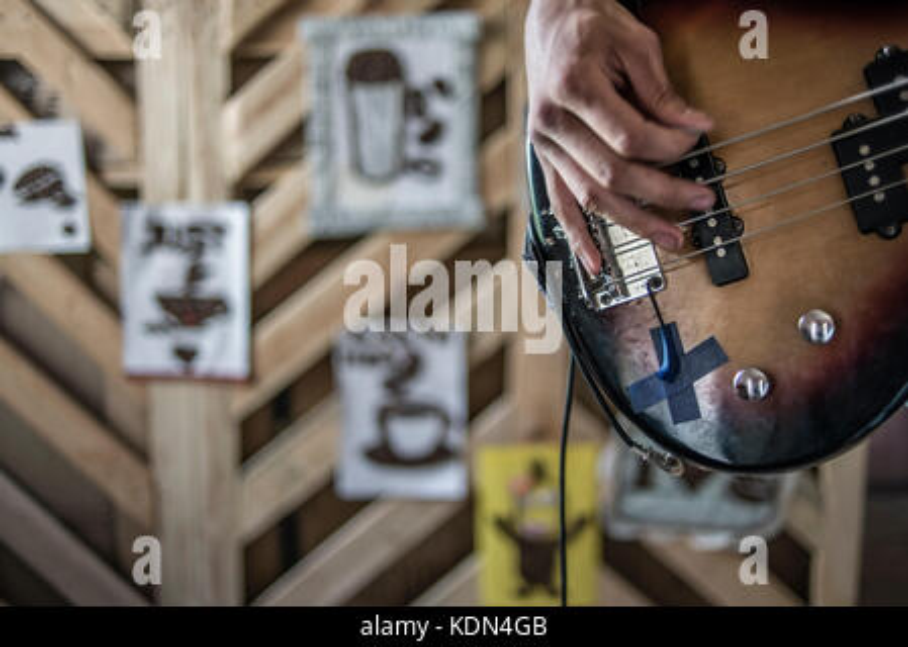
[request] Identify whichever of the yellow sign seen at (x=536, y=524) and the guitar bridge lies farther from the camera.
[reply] yellow sign
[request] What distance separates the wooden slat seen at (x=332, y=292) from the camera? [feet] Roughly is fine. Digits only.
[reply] 5
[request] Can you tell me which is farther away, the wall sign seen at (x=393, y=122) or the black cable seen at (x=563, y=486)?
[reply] wall sign
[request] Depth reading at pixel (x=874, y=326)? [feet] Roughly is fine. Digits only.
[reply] 3
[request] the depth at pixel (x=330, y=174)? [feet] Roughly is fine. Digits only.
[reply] 4
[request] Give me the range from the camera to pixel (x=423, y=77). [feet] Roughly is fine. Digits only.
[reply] 4
